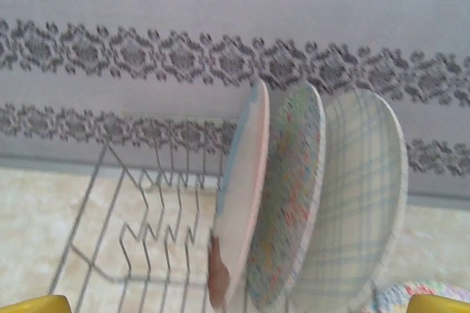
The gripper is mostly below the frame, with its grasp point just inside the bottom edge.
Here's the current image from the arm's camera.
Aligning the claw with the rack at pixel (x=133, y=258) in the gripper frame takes 0.14 metres left and 0.23 metres down.
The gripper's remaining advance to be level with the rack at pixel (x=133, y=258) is 0.31 metres.
